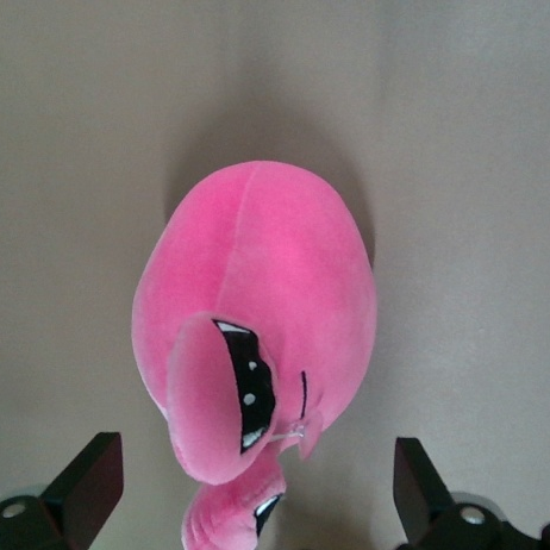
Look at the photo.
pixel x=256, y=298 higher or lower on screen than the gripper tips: higher
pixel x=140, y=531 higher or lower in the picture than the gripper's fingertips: lower
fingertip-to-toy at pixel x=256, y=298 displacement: 4 mm to the left, 55 mm up, 43 mm forward
